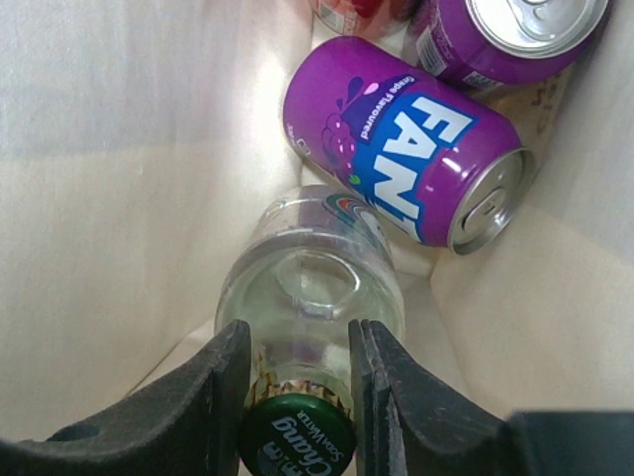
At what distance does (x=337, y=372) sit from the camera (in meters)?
0.136

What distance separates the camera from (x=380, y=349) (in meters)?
0.116

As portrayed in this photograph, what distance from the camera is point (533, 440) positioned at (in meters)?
0.035

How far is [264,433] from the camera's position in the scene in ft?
0.376

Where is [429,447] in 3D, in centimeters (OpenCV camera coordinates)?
(1.2, 2.3, 5.7)

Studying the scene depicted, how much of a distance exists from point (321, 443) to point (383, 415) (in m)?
0.032

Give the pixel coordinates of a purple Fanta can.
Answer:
(403, 160)

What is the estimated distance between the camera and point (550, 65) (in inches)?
7.69

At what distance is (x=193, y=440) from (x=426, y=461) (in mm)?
41

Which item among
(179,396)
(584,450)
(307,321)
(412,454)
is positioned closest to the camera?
(584,450)

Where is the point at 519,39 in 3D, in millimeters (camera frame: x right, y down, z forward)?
(71, -69, 192)

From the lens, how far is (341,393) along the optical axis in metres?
0.123

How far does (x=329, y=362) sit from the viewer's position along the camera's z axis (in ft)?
0.459

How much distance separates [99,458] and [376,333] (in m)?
0.086

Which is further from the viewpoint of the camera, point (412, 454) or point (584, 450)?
point (412, 454)

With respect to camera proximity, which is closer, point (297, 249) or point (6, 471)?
point (6, 471)

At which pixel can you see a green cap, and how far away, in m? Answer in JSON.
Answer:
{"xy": [294, 442], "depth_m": 0.116}

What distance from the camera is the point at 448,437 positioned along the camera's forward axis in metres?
0.068

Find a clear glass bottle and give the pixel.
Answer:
(312,278)
